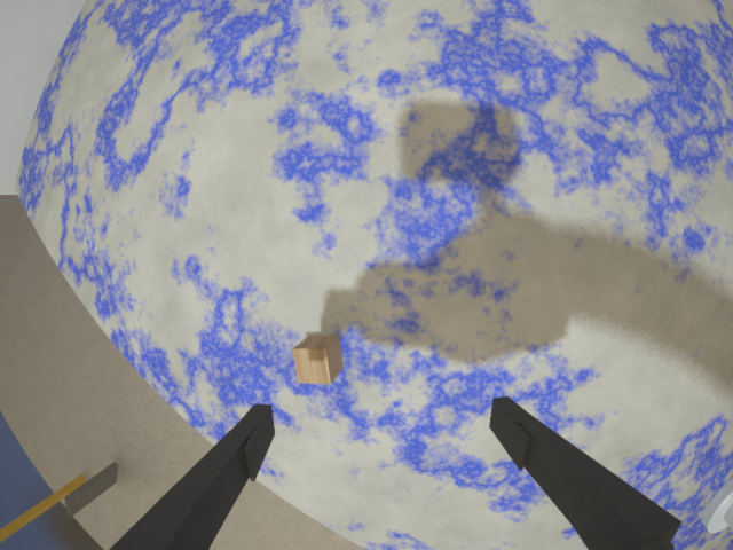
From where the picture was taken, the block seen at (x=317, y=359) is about 22.5 centimetres away.
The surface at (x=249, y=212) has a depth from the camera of 25.5 centimetres.
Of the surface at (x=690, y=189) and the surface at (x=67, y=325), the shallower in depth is the surface at (x=690, y=189).
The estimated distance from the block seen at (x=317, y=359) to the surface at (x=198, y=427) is 19.4 centimetres.
